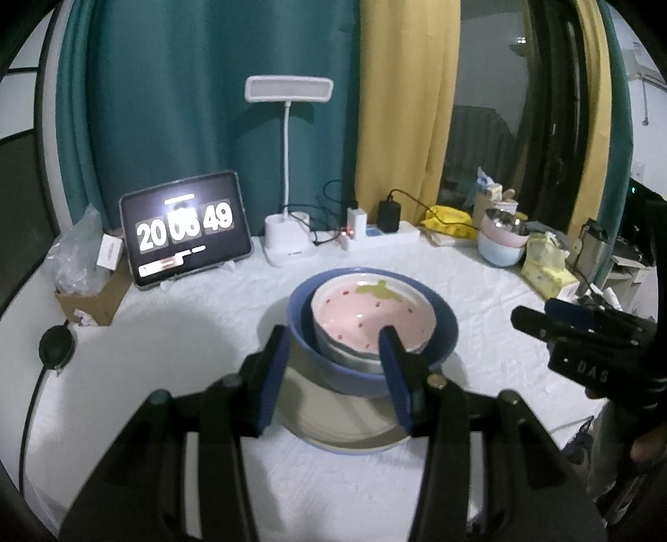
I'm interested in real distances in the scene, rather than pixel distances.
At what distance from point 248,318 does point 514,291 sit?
498mm

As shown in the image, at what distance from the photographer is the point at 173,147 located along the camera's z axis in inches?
16.02

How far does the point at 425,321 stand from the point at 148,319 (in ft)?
1.321

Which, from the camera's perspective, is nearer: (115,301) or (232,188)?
(115,301)

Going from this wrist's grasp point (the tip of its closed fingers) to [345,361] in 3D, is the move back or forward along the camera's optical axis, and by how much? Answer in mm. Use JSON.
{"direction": "forward", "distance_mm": 74}

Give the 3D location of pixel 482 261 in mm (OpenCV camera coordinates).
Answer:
(349, -19, 517)

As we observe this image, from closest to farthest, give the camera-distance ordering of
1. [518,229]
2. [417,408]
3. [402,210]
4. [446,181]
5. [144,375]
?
[417,408], [144,375], [518,229], [402,210], [446,181]

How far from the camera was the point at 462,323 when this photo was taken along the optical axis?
1.181 feet

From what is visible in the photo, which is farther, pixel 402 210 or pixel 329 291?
pixel 402 210

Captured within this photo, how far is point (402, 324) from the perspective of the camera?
0.271 m

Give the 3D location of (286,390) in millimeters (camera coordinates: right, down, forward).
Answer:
(-50, 134, 259)

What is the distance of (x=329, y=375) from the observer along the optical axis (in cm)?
20.0

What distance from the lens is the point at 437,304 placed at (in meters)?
0.258

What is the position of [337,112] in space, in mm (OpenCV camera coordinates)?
(11, -335, 473)

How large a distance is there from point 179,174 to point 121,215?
15.5 cm

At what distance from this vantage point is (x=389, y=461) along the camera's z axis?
0.637 ft

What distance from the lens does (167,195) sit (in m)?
0.398

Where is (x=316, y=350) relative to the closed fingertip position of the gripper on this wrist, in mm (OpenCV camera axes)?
(-13, 37, 90)

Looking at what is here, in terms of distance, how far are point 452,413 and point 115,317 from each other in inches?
19.30

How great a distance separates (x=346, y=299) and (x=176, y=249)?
33.6 centimetres

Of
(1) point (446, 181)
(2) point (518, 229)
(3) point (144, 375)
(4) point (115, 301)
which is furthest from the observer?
(1) point (446, 181)

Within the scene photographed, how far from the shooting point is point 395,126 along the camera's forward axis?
463 millimetres

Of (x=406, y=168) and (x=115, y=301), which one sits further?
(x=406, y=168)

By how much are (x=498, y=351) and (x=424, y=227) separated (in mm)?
397

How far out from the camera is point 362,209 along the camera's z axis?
584mm

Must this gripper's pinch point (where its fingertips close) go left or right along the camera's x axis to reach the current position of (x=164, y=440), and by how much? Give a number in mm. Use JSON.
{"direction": "left", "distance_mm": 49}

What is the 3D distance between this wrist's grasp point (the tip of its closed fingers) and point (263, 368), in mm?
49
